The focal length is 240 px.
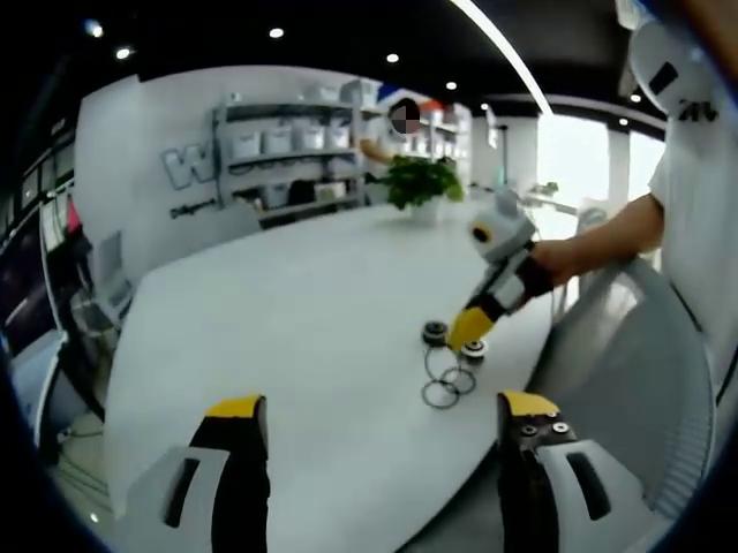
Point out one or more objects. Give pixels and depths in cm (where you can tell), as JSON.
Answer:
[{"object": "rings", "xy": [444, 387]}, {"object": "wheels", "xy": [436, 334], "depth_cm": 33.6}]

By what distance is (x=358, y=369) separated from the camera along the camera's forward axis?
308 millimetres

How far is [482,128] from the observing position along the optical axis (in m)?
4.161

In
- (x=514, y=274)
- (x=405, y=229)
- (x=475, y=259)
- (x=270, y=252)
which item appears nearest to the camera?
(x=514, y=274)

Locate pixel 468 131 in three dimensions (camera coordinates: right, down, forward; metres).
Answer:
(1.876, -3.119, 4.078)

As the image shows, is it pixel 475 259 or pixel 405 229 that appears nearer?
pixel 475 259

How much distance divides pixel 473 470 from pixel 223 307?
53.2cm

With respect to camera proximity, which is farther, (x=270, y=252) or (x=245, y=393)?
(x=270, y=252)

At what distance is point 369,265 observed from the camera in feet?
2.044

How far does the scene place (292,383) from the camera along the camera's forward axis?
284mm

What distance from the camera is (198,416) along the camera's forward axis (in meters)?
0.216

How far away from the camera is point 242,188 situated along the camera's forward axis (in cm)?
222.9

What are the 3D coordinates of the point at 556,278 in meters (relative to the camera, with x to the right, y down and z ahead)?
(0.223, -0.008, 0.247)

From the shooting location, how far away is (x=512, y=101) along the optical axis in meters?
3.576

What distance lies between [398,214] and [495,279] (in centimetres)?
102.4

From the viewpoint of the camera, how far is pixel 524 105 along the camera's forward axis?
3.430 metres

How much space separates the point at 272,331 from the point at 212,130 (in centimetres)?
259.5

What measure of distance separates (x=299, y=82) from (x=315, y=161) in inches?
43.70
